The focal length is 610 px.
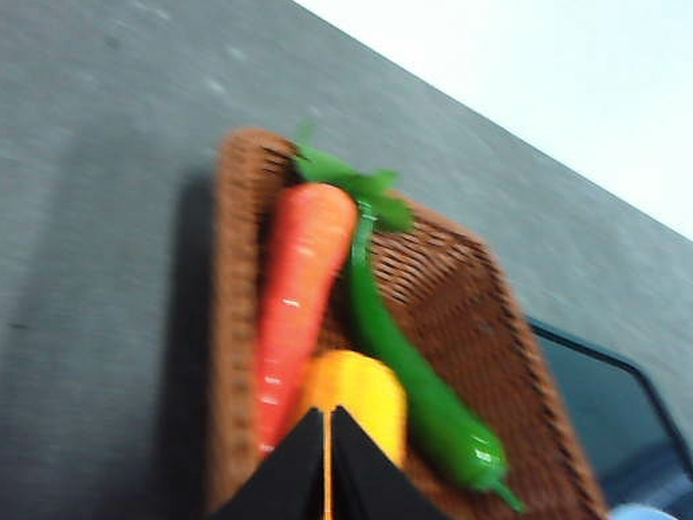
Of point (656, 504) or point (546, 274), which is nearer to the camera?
point (656, 504)

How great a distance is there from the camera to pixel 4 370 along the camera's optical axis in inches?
8.90

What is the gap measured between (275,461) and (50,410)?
0.16 m

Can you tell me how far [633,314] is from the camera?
2.230 ft

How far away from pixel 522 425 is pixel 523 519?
0.155 ft

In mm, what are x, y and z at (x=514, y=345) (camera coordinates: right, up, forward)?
(95, -49, 348)

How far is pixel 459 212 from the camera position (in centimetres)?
58.3

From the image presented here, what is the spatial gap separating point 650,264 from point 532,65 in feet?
1.04

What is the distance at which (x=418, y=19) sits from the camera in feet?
2.45

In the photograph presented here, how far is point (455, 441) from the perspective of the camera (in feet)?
0.95

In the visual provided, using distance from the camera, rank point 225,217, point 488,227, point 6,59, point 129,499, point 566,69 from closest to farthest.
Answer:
point 129,499 < point 225,217 < point 6,59 < point 488,227 < point 566,69

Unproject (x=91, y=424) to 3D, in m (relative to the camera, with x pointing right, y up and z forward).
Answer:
(-0.098, -0.063, 0.232)

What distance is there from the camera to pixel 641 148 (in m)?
0.95

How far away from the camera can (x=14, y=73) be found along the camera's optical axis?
0.34 m

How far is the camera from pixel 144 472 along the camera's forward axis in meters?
0.23

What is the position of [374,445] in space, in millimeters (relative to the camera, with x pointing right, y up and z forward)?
(5, -32, 105)

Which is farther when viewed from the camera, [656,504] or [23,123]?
[656,504]

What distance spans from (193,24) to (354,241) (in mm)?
291

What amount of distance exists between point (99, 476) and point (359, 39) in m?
0.65

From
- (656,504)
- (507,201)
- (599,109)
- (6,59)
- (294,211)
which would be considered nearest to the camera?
(294,211)

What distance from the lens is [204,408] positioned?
0.875ft

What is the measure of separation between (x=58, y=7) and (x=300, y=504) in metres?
0.43

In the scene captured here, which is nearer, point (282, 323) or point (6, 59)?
point (282, 323)
